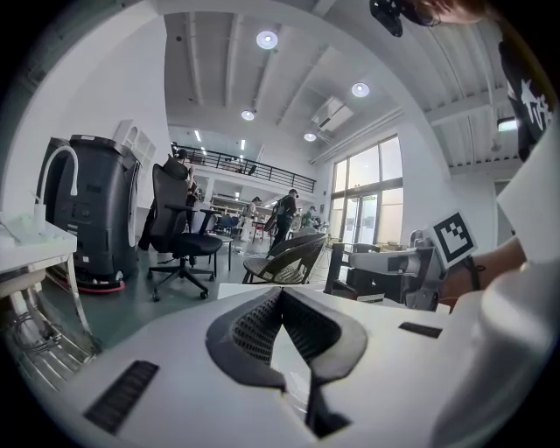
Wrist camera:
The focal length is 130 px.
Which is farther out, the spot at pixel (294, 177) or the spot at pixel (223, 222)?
spot at pixel (294, 177)
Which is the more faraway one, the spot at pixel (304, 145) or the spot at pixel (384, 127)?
spot at pixel (304, 145)
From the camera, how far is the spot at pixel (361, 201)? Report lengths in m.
4.55
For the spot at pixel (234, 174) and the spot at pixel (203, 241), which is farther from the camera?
spot at pixel (234, 174)
